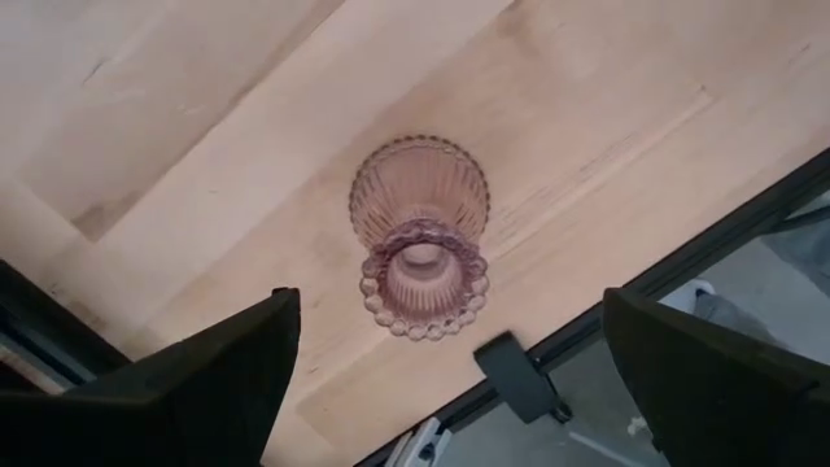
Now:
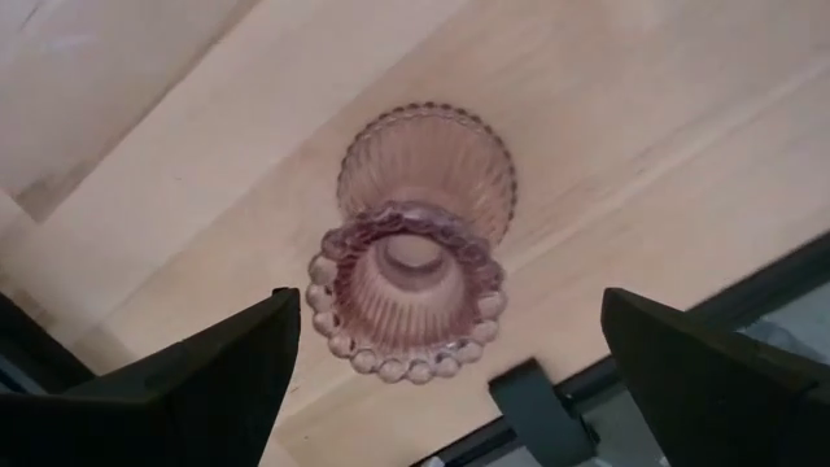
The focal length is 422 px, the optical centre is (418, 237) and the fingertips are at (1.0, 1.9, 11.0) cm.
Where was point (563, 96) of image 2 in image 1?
[522, 127]
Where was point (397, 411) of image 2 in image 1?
[401, 380]
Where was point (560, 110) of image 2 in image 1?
[521, 138]
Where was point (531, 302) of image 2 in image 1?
[507, 283]
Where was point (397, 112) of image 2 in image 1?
[396, 143]
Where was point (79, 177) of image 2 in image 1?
[130, 203]
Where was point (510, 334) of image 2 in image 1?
[492, 306]
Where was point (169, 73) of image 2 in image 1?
[209, 115]
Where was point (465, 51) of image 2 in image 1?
[447, 95]
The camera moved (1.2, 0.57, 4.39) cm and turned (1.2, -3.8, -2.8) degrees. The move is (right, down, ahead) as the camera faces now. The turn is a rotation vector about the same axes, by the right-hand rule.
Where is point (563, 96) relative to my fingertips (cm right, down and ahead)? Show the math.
Same point in image 1: (522, 127)
Lens distortion: small
With the camera's turn undone = (522, 127) rotated by (-1.2, 3.8, 2.8) degrees = (557, 140)
Parallax in y = 140 − 96 = 44 px
Pixels from centre = 140 − 237 = -97 px
Depth = (focal length × move down − pixels from centre × move ahead) / parallax = (422 × 0.57 − (-97) × 4.39) / 44 = (240.54 − (-425.83)) / 44 = 666.37 / 44 = 15.1 cm
Right of the camera = (x − centre x) × depth / focal length = (563 − 418) × 15.1 / 422 = 5.2 cm
Down from the camera = (y − centre y) × depth / focal length = (96 − 237) × 15.1 / 422 = -5.0 cm
From the fingertips = (right, down, depth) − fingertips = (5.2, -5.0, 15.1) − (1.0, 1.9, 11.0) = (4.2, -6.9, 4.1) cm
Between the fingers? no
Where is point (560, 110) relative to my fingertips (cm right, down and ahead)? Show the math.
Same point in image 1: (521, 138)
Lens distortion: small
With the camera's turn undone = (521, 138) rotated by (-1.2, 3.8, 2.8) degrees = (555, 151)
Parallax in y = 151 − 110 = 41 px
Pixels from centre = 151 − 237 = -86 px
Depth = (focal length × move down − pixels from centre × move ahead) / parallax = (422 × 0.57 − (-86) × 4.39) / 41 = (240.54 − (-377.54)) / 41 = 618.08 / 41 = 15.1 cm
Right of the camera = (x − centre x) × depth / focal length = (560 − 418) × 15.1 / 422 = 5.1 cm
Down from the camera = (y − centre y) × depth / focal length = (110 − 237) × 15.1 / 422 = -4.5 cm
From the fingertips = (right, down, depth) − fingertips = (5.1, -4.5, 15.1) − (1.0, 1.9, 11.0) = (4.1, -6.4, 4.1) cm
Between the fingers? no
